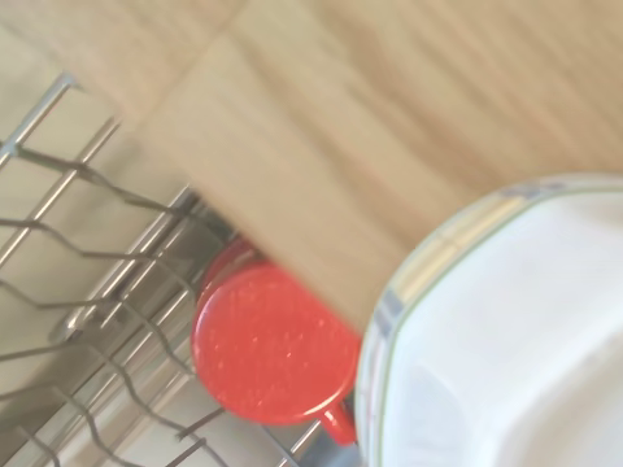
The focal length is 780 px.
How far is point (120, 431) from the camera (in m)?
0.451
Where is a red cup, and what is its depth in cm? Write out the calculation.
Position in the image: (274, 356)
Edge pixels: (200, 297), (348, 412)
Span in pixels = √((348 − 200)² + (412 − 297)²) = 187 px
Actual span ≈ 8.8 cm
Depth = focal length × actual span ÷ span in pixels = 780 × 8.8 ÷ 187 = 36.7 cm
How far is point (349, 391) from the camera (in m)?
0.355
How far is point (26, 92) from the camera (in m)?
0.397
